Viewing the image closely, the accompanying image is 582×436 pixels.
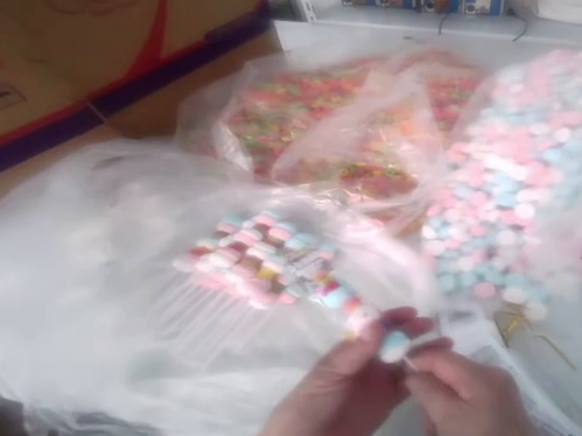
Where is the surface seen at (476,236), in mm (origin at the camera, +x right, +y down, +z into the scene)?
(222, 37, 431)

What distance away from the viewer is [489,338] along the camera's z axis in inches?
15.17

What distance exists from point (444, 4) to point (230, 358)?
1273 mm

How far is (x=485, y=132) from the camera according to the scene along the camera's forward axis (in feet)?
1.51

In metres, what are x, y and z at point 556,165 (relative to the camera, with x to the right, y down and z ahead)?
(0.303, -0.078, 0.363)

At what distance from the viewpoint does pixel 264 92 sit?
67.9 cm

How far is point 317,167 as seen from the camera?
64.5cm

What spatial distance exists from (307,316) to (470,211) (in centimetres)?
25.8

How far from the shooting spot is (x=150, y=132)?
0.71 metres

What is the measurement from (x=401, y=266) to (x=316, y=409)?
0.748 ft

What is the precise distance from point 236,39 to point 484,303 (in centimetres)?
74.2

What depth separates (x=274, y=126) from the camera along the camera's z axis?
2.148ft

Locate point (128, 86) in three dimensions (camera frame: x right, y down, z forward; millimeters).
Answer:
(-218, -251, 637)

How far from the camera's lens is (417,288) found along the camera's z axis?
44.7 centimetres

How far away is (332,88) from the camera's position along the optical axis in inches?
24.74

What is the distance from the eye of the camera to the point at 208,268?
507mm
